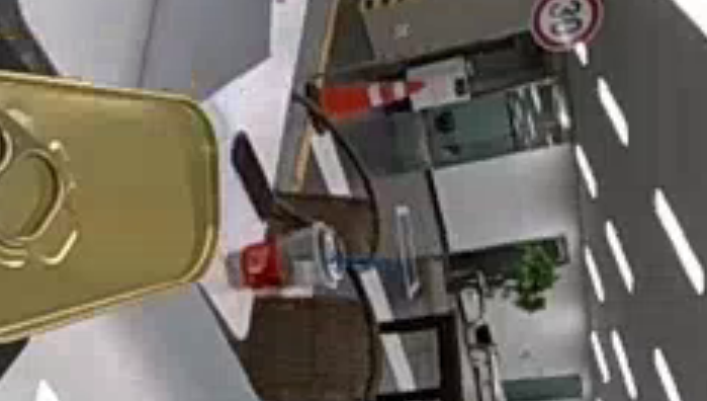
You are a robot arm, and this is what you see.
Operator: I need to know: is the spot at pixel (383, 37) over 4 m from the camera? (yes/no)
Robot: Yes
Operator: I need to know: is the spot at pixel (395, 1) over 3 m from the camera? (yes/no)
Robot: Yes
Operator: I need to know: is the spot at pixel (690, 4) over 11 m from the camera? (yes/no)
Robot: No
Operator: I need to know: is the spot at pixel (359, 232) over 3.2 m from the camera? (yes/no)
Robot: No
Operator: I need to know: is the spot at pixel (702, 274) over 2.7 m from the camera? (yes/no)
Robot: Yes
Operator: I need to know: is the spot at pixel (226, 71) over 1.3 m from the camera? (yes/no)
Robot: No
